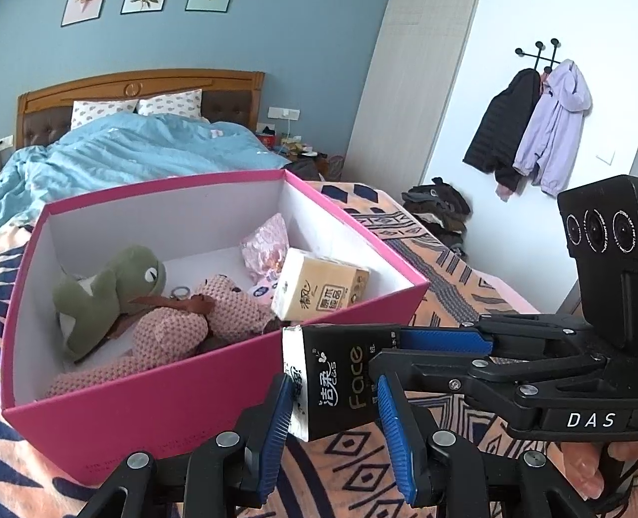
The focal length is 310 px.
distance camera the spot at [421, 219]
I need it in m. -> roughly 1.65 metres
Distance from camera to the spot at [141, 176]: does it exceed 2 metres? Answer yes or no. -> no
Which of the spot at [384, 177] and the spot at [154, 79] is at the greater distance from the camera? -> the spot at [384, 177]
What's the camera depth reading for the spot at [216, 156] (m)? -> roughly 1.27 metres
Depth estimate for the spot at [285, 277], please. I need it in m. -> roughly 0.24 metres
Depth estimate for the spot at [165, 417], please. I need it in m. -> roughly 0.14 metres
